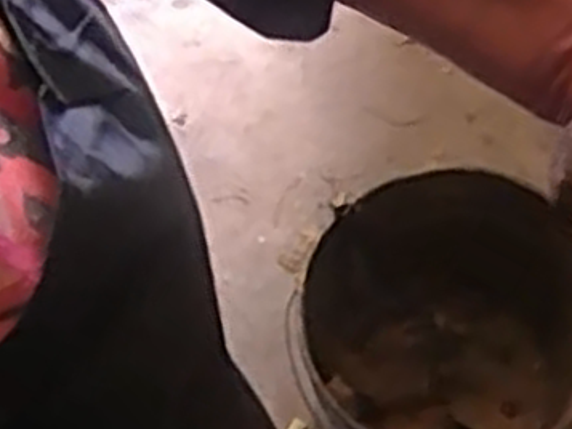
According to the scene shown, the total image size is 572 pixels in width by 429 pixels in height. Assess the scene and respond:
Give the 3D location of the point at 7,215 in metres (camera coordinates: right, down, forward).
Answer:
(-0.054, 0.000, 0.228)

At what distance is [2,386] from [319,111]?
31.46 inches

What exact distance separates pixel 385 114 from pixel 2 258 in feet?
4.276

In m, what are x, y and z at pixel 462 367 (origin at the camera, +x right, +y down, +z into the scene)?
(0.200, 0.173, 1.290)

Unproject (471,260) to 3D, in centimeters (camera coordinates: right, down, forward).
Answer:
(19.6, 4.8, 120.2)

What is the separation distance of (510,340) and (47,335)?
702 mm

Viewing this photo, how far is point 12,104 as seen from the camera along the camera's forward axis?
242 mm

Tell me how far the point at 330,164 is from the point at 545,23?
115.6 centimetres

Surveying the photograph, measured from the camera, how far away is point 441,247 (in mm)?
1202

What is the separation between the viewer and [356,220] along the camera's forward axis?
3.628 ft

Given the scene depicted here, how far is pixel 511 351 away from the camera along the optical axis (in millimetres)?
1355

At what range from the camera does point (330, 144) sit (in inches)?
59.03

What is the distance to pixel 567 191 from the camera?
0.290 meters

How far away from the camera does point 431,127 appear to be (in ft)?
4.885

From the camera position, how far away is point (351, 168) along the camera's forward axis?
4.828 ft

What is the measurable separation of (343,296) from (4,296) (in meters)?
0.994

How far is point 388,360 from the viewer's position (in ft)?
4.100
